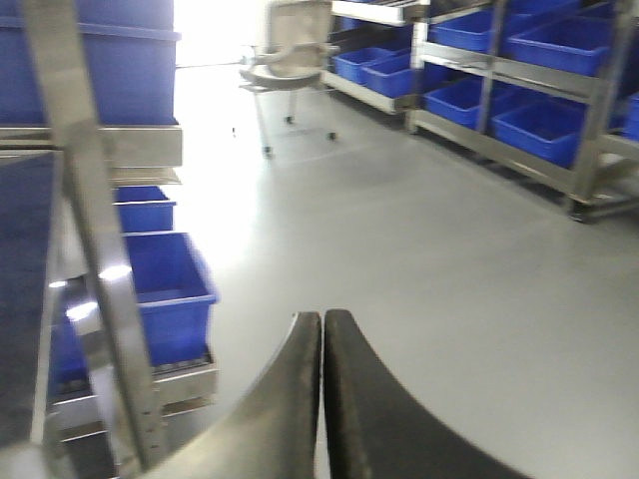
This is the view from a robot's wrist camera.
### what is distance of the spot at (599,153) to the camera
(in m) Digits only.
2.02

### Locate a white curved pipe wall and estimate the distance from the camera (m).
not in frame

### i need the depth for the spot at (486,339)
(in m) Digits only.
1.50

